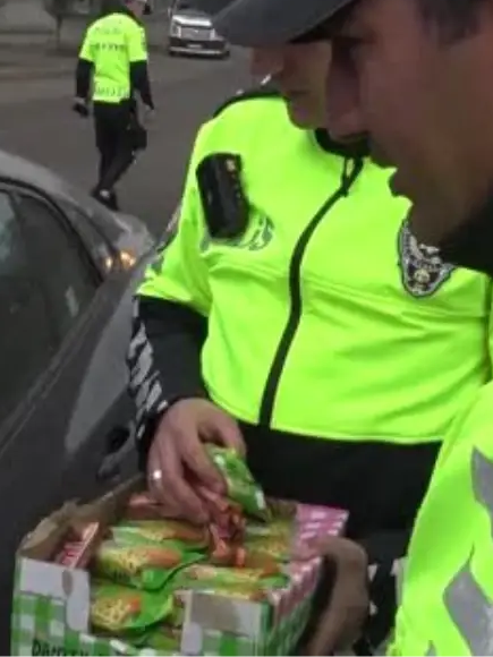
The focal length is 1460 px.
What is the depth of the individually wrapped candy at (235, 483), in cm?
190.2
